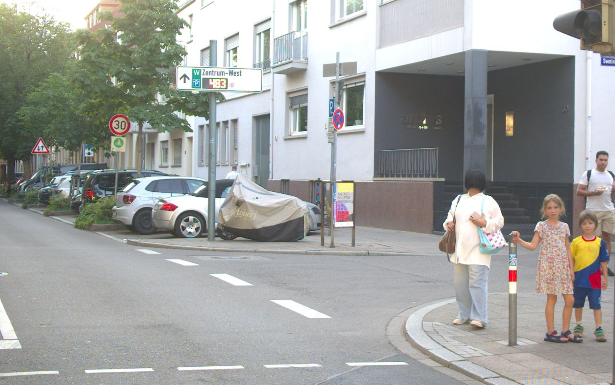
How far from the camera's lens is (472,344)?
31.9ft

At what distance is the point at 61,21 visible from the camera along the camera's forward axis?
202 ft

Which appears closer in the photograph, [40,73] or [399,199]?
[399,199]

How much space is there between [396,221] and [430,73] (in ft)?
13.3

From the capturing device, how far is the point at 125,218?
2739 cm

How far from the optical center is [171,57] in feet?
94.9

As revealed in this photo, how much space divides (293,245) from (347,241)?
185 cm

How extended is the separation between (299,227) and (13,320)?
1224cm

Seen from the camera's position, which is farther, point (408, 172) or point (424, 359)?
point (408, 172)

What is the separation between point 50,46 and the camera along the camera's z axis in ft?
202

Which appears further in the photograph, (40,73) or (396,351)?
(40,73)

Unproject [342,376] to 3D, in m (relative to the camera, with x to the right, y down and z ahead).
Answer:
(0.28, 1.41, 8.30)

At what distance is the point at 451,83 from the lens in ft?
94.2

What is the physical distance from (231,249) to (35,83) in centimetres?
4243

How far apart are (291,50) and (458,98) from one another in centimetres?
741

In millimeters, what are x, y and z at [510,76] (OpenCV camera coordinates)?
(5045, -2745, 27064)

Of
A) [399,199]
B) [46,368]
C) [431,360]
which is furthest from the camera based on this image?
[399,199]

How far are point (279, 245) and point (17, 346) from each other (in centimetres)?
1269

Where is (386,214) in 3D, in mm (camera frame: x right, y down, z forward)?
(2073, 648, 28075)

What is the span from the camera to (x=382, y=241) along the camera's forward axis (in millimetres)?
23225

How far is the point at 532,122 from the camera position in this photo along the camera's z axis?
1024 inches

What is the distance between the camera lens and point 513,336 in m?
10.2

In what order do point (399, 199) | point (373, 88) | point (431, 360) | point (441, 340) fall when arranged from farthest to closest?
1. point (373, 88)
2. point (399, 199)
3. point (441, 340)
4. point (431, 360)
